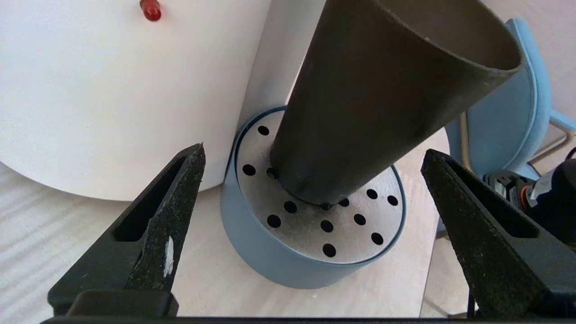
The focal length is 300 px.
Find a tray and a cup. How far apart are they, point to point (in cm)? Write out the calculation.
Tray: pixel (270, 251), depth ~ 16.4 cm
Cup: pixel (382, 99), depth ~ 10.4 cm
Difference across the image ~ 8.3 cm
Depth difference = 16.4 - 10.4 = 6.0 cm
Total distance = sqrt(difference across the image**2 + depth difference**2) = sqrt(8.3**2 + 6.0**2) = 10.2 cm
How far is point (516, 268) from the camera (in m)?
0.070
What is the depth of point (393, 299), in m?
0.211
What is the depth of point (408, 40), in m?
0.085
